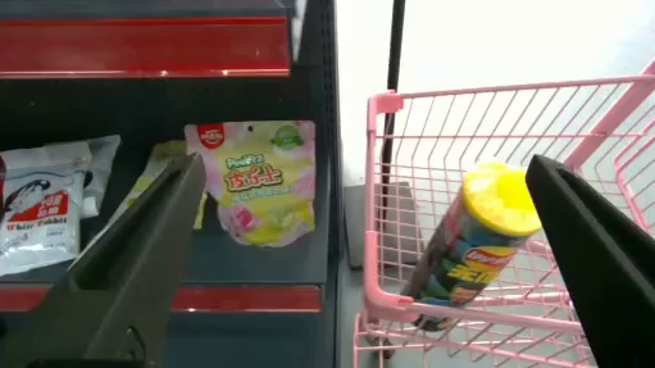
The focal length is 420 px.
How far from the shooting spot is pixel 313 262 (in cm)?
62.9

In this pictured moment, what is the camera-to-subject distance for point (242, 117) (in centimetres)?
73.2

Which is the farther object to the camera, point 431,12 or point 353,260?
point 431,12

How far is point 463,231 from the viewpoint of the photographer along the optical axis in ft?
1.09

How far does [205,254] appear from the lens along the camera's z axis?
0.64 metres

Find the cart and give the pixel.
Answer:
[500, 90]

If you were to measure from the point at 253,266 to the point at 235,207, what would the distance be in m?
0.10

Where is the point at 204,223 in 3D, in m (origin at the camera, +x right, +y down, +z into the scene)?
(-0.196, 0.063, 0.675)

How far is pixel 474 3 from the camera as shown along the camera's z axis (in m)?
2.24

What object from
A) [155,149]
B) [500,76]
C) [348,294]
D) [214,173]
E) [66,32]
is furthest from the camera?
[500,76]

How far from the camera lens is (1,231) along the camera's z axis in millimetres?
641

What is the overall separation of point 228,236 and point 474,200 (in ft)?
1.45

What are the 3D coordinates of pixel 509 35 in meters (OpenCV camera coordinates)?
(0.901, -0.737, 2.060)

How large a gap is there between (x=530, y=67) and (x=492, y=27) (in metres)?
0.34

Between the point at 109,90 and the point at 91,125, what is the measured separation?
0.10 meters

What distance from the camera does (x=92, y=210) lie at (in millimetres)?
670

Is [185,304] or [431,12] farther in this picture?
[431,12]

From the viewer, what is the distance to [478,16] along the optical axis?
7.102ft
